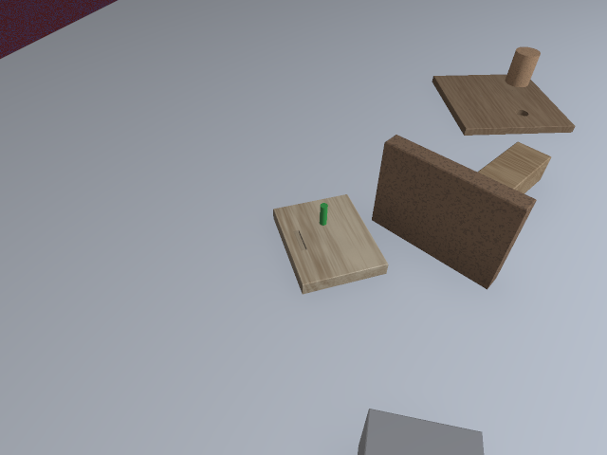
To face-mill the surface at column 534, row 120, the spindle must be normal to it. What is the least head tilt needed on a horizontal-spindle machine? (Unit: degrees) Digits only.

90

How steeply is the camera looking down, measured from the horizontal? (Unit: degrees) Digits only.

45

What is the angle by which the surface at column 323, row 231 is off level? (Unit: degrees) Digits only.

0

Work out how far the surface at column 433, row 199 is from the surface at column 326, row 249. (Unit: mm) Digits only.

89

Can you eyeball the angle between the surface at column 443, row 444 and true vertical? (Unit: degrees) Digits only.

90

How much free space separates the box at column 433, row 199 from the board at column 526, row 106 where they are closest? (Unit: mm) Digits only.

166

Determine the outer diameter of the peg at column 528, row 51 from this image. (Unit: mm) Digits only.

28

